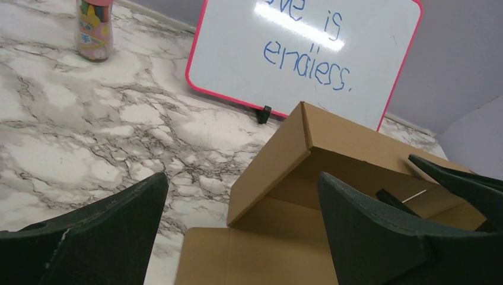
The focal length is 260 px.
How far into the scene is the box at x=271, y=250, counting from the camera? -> approx. 35 centimeters
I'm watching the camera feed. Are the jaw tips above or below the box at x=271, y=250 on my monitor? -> above
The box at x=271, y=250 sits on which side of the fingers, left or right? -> right
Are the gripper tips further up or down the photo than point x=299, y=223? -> up
